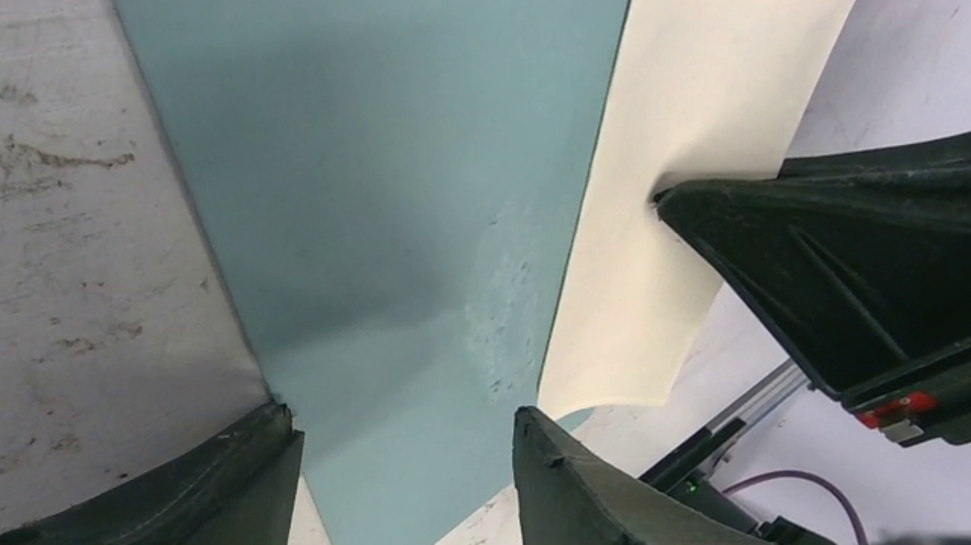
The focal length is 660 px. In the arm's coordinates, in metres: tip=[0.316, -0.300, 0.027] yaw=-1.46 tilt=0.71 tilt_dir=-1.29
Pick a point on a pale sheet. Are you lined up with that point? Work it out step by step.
Pale sheet: pixel (730, 32)
Going straight down, the gripper lands at: (350, 370)
Offset right in the image ≈ 0.118 m
Offset up in the image ≈ 0.055 m
Image right, in the arm's axes = (cos(yaw), sin(yaw)) = (cos(-1.46), sin(-1.46)) = (0.111, -0.994)
Image up, in the arm's axes = (-sin(yaw), cos(yaw)) = (0.994, 0.111)
Move = offset right × image right + offset up × image up = 0.118 × (0.111, -0.994) + 0.055 × (0.994, 0.111) = (0.068, -0.111) m
Target = tip + move = (0.316, -0.300) + (0.068, -0.111) = (0.384, -0.411) m
Distance to move = √(0.068² + (-0.111)²) = 0.130 m
Lined up (within 0.02 m)? 0.130 ≥ 0.02, so no
